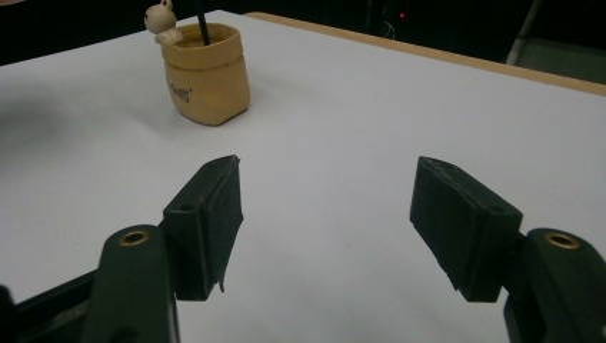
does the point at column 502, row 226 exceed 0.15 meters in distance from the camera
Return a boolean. False
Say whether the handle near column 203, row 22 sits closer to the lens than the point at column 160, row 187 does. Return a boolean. False
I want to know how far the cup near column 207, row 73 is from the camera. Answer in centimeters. 27.2 centimeters
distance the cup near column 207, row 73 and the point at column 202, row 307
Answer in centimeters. 19.3 centimeters
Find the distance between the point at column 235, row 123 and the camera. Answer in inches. 12.1 inches
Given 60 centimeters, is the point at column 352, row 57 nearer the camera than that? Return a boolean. True
